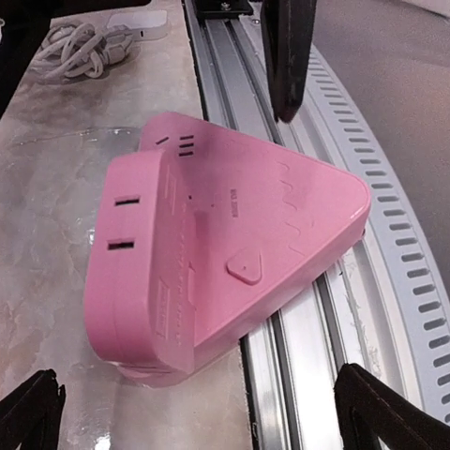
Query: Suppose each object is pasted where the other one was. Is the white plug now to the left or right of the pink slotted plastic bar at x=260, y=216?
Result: right
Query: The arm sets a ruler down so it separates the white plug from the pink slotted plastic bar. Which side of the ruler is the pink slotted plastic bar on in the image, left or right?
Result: right
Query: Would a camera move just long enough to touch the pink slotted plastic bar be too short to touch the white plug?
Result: yes
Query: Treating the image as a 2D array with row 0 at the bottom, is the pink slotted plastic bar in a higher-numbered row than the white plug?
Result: no
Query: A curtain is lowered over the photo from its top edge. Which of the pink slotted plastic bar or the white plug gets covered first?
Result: the white plug
